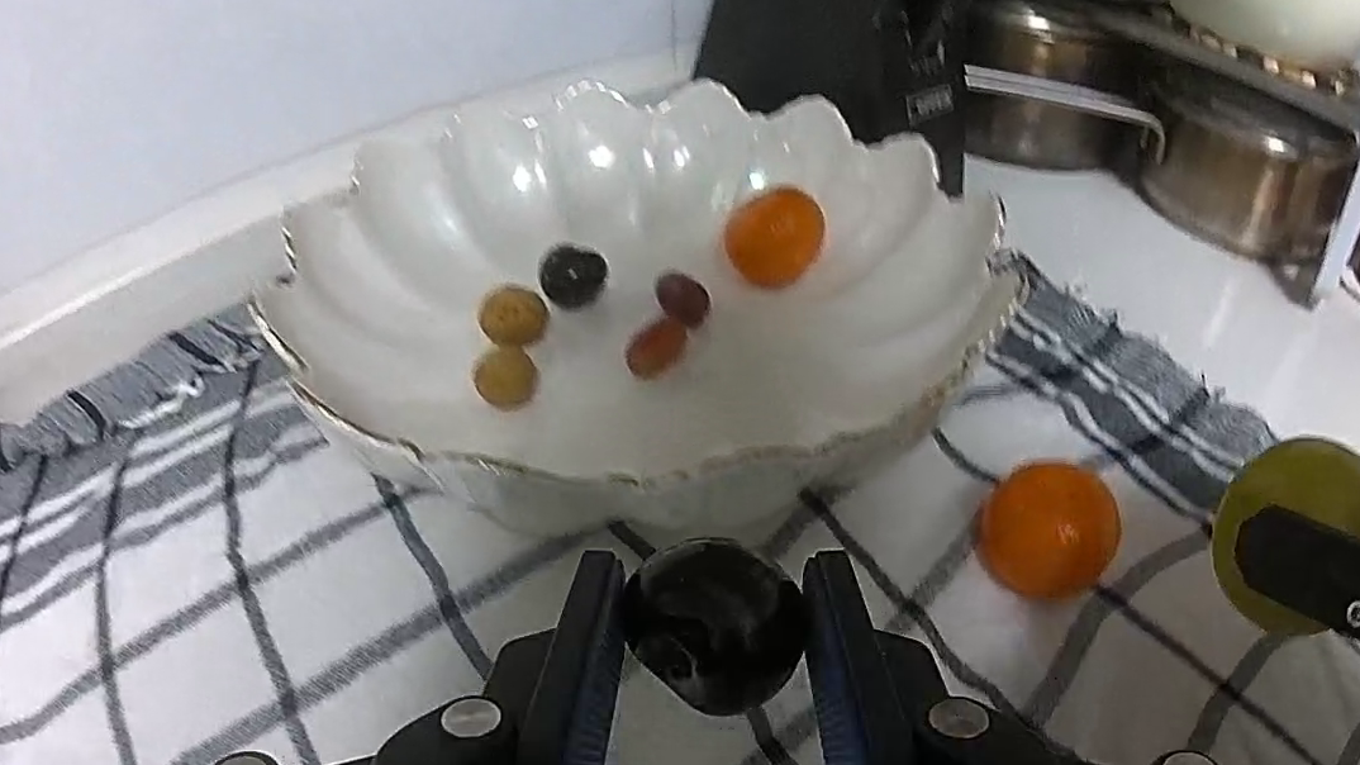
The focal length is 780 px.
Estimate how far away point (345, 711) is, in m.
0.195
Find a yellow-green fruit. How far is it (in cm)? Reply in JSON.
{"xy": [1323, 483], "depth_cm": 13.6}
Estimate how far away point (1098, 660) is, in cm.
21.0
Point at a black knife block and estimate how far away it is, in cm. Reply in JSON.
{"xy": [809, 1], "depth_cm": 36.4}
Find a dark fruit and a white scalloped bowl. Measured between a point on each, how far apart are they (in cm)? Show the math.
Dark fruit: at (711, 613), depth ≈ 11.1 cm
White scalloped bowl: at (817, 379), depth ≈ 30.1 cm
Difference in the image plane ≈ 5.3 cm
Depth difference = 30.1 − 11.1 = 19.0 cm
Total distance = √(difference in the image plane² + depth difference²) = √(5.3² + 19.0²) = 19.7 cm
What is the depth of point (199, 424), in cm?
28.6
